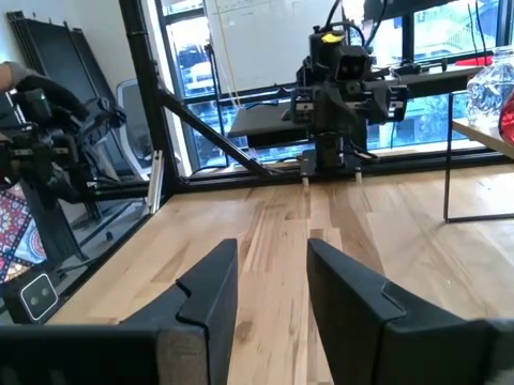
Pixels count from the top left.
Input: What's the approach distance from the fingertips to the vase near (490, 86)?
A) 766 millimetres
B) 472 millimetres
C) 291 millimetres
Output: C
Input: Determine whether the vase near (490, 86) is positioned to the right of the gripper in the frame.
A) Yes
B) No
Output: A
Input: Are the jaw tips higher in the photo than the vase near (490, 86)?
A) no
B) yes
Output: A
